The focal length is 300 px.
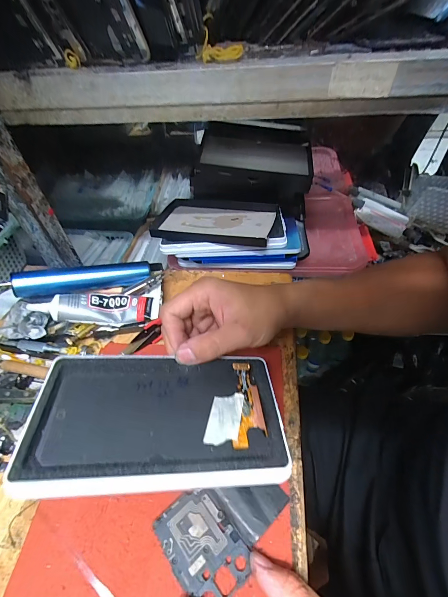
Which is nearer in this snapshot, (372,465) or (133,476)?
(133,476)

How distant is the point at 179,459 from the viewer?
201mm

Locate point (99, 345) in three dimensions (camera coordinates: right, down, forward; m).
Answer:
(-0.145, 0.055, 0.349)

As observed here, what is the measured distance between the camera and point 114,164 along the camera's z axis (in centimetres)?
75.2

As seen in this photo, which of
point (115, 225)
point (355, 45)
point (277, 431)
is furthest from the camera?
point (115, 225)

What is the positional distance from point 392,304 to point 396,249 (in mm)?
288

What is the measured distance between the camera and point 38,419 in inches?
8.15

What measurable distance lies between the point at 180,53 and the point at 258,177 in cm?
19.8

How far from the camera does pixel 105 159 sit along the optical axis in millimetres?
733

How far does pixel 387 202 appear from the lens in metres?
0.565

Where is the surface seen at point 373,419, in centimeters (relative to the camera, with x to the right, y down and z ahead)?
(20.7, 16.9, 41.6)

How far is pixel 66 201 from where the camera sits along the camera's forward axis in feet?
2.240

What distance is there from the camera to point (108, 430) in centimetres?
21.4

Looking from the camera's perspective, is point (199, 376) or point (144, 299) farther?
point (144, 299)

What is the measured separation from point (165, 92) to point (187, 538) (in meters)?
0.358

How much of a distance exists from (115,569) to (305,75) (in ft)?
1.314

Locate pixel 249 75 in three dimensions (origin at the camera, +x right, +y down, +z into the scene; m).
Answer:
(0.021, -0.180, 0.241)

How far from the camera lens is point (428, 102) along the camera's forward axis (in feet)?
0.797

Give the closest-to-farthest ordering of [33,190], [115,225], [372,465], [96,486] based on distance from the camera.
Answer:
[96,486] < [33,190] < [372,465] < [115,225]

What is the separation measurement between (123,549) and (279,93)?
0.379 meters

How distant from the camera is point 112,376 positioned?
0.245 meters

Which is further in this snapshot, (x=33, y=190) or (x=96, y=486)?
(x=33, y=190)

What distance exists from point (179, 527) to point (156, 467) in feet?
0.236
